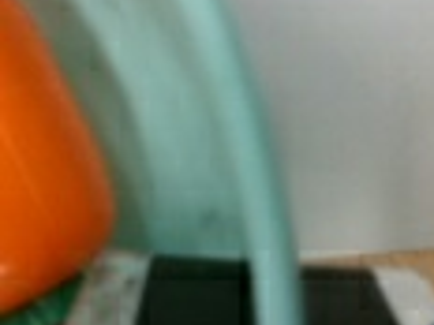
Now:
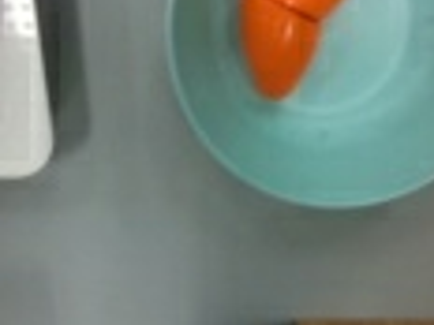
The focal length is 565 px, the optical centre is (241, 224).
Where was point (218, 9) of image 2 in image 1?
out of view
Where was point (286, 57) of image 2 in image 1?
out of view
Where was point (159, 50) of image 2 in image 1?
out of view
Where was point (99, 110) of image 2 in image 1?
out of view
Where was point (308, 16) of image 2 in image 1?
out of view
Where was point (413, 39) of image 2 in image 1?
out of view
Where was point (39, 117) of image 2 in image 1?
out of view
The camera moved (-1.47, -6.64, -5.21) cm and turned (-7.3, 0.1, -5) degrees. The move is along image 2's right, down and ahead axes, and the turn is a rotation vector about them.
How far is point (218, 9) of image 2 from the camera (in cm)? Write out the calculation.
Match in image 1: out of view, so can't triangulate
Depth by eye ~ 24.0 cm
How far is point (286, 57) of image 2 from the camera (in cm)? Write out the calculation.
Match in image 1: out of view, so can't triangulate
Depth by eye ~ 22.5 cm
